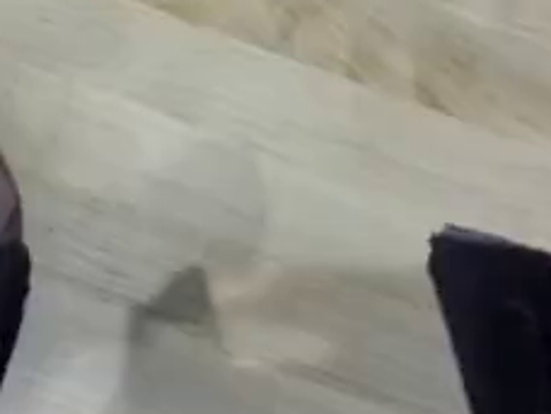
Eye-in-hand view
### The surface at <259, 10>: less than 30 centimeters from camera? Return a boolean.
false

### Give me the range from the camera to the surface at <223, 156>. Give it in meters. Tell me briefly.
The surface at <223, 156> has a depth from the camera of 0.411 meters.

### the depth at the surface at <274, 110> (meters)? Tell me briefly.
The range from the camera to the surface at <274, 110> is 0.414 meters.

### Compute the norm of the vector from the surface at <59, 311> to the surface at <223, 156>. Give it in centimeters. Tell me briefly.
A string stretched from the surface at <59, 311> to the surface at <223, 156> would measure 10.4 centimeters.

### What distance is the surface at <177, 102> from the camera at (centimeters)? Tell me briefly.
In camera coordinates, the surface at <177, 102> has a depth of 41.3 centimeters.

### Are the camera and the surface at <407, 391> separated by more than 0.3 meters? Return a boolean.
true

